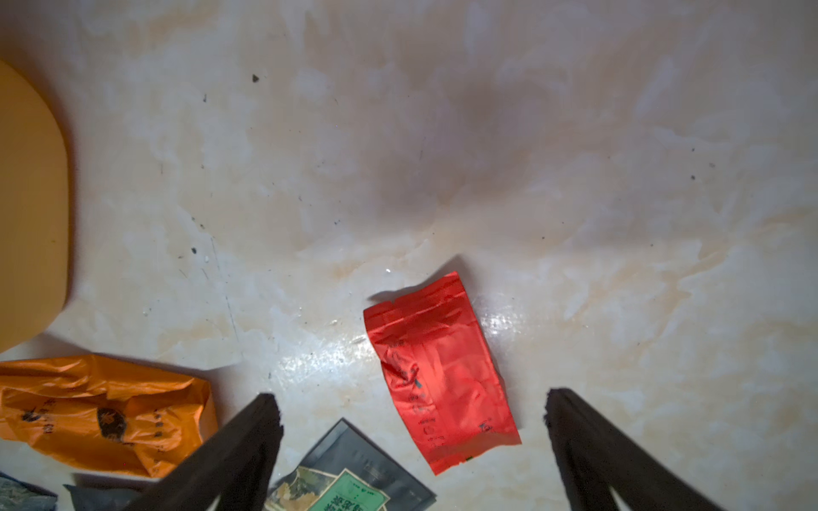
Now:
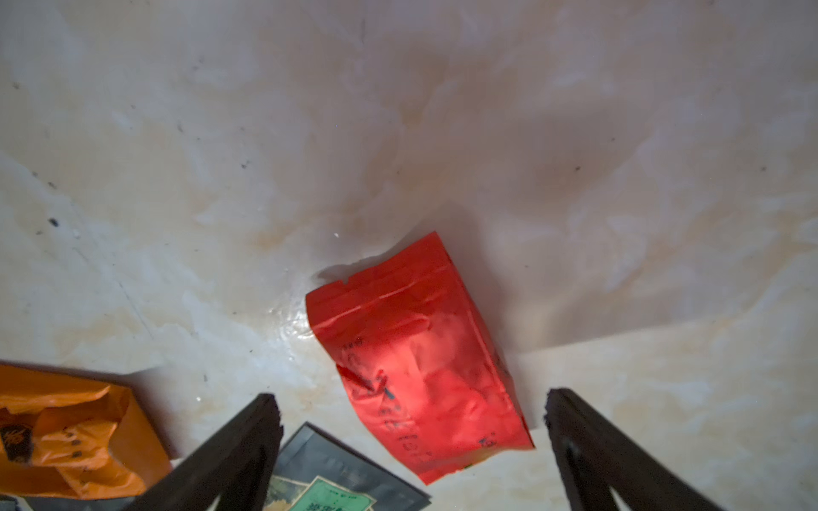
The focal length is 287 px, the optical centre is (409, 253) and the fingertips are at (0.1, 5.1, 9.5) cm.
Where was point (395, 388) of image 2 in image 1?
[423, 378]
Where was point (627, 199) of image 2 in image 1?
[574, 258]
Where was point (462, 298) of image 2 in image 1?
[471, 315]
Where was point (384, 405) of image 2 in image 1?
[413, 392]
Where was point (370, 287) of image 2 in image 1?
[410, 305]
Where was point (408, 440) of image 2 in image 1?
[427, 424]
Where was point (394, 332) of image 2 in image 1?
[426, 336]
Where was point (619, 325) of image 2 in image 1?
[576, 344]
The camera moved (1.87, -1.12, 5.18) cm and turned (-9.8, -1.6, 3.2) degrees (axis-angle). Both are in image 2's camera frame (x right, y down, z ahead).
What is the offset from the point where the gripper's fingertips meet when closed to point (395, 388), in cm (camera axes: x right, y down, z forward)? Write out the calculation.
Same point in image 1: (423, 378)
Lens distortion: small
Corrected for the turn = (423, 378) rotated by (9.8, 1.6, -3.2) degrees = (435, 322)
Disparity in y = 322 − 388 = -66 px
Pixels from centre = 322 − 253 = 69 px
Depth = (focal length × move down − pixels from centre × move ahead) ÷ disparity = (287 × (-1.12) − 69 × 5.18) ÷ (-66) = (-321.44 − 357.42) ÷ (-66) = -678.86 ÷ (-66) = 10.3 cm
Right of the camera ≈ -0.5 cm
Down from the camera ≈ 4.5 cm
Offset = (right, down, depth) − fingertips = (-0.5, 4.5, 10.3) − (0.1, 5.1, 9.5) = (-0.6, -0.6, 0.8) cm
If I closed now, would that point be between the fingertips? maybe
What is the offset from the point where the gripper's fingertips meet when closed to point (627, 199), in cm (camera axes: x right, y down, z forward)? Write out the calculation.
Same point in image 1: (574, 258)
Lens distortion: small
Corrected for the turn = (574, 258) rotated by (9.8, 1.6, -3.2) degrees = (586, 198)
Disparity in x = 586 − 627 = -41 px
Pixels from centre = 586 − 409 = 177 px
Depth = (focal length × move right − pixels from centre × move ahead) ÷ disparity = (287 × 1.87 − 177 × 5.18) ÷ (-41) = (536.69 − 916.86) ÷ (-41) = -380.17 ÷ (-41) = 9.3 cm
Right of the camera ≈ 7.1 cm
Down from the camera ≈ -1.6 cm
Offset = (right, down, depth) − fingertips = (7.1, -1.6, 9.3) − (0.1, 5.1, 9.5) = (7.0, -6.7, -0.2) cm
If I closed now, would that point be between the fingertips? no
